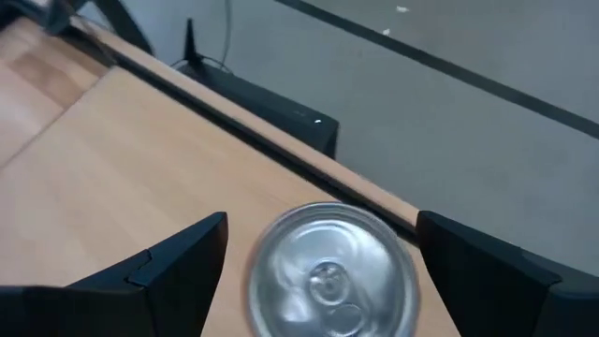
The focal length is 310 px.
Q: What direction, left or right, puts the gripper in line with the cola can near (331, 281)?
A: I'm going with right.
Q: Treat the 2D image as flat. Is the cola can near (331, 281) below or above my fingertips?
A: In the 2D image, the cola can near (331, 281) is below the fingertips.
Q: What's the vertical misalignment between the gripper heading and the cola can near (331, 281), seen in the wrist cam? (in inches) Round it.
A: 3 inches down in the wrist view.
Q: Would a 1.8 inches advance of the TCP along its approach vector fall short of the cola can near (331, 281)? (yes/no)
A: yes
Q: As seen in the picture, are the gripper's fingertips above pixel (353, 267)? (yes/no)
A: Yes.
